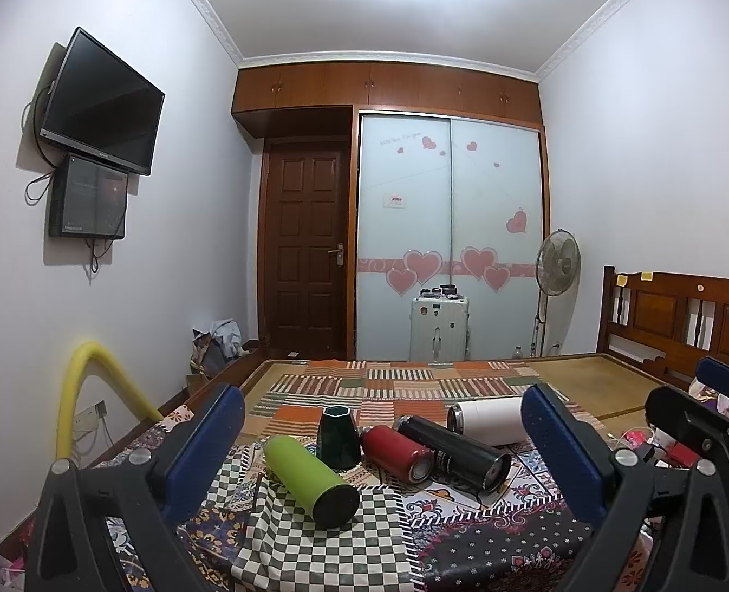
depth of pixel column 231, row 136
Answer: around 2.36 meters
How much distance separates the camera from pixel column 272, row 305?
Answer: around 3.06 meters
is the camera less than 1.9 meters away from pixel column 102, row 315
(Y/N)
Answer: Y
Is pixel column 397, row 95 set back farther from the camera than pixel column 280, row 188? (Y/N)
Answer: N
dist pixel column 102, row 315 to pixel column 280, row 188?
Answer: around 2.18 meters
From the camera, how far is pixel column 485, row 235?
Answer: around 2.37 meters
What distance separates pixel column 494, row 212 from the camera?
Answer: around 2.35 meters
